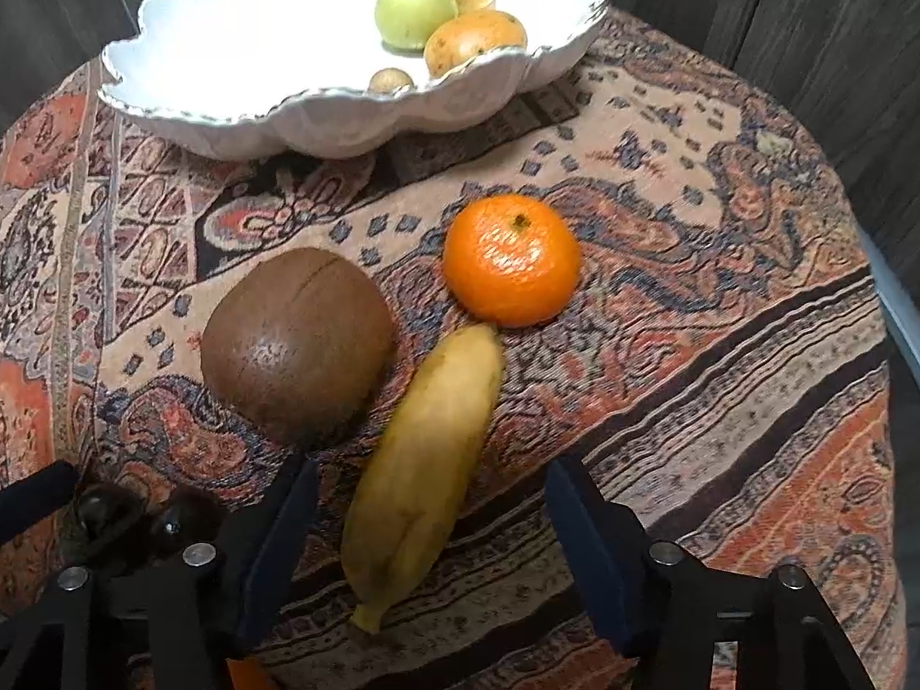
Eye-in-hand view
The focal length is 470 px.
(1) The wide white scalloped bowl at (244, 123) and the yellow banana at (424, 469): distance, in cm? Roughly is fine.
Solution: Around 13 centimetres.
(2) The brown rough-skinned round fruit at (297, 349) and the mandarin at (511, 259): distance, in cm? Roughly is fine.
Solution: Around 7 centimetres.
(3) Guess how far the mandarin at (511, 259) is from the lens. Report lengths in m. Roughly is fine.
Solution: Around 0.14 metres.
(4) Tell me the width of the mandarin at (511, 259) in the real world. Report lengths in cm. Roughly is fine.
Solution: Around 5 centimetres, I'd say.
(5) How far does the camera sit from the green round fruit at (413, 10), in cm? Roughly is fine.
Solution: It's roughly 21 centimetres from the lens.
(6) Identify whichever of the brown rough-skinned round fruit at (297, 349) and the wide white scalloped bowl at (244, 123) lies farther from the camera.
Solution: The wide white scalloped bowl, by depth.
